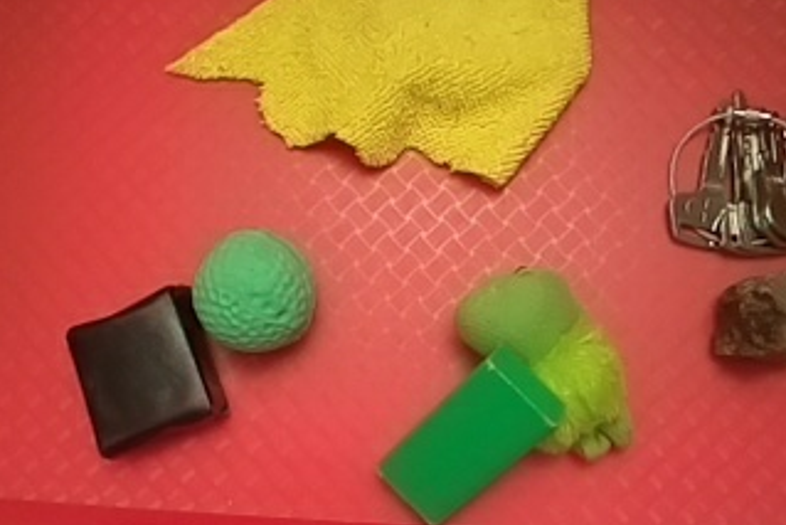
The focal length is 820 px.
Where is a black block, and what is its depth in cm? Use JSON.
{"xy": [146, 370], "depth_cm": 28.9}
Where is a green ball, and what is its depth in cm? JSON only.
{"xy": [259, 287], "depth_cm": 27.9}
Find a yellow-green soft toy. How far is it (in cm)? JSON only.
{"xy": [521, 316], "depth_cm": 27.9}
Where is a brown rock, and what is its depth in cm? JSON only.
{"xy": [765, 319], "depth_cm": 28.3}
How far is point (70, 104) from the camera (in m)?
0.315
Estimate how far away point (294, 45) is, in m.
0.311
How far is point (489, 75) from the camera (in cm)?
30.4
